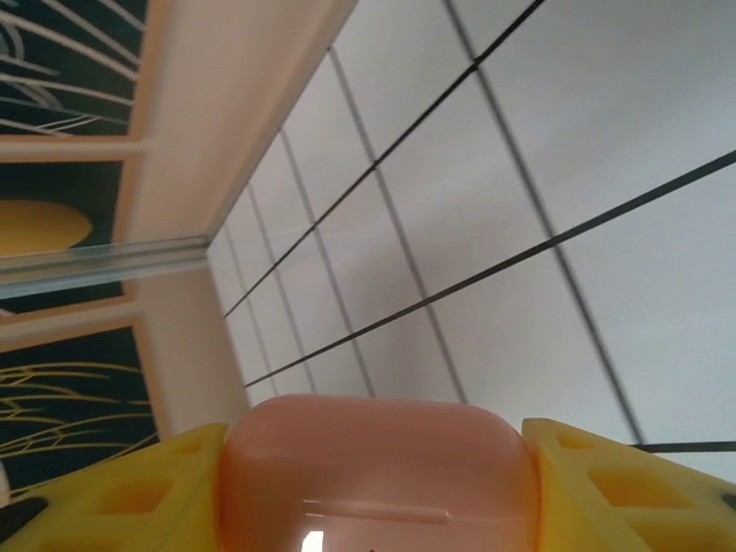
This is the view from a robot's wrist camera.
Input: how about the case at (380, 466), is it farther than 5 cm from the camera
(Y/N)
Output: Y.
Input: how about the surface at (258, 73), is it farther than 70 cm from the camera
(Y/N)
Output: N.
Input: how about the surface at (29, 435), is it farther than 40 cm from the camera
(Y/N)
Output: Y.
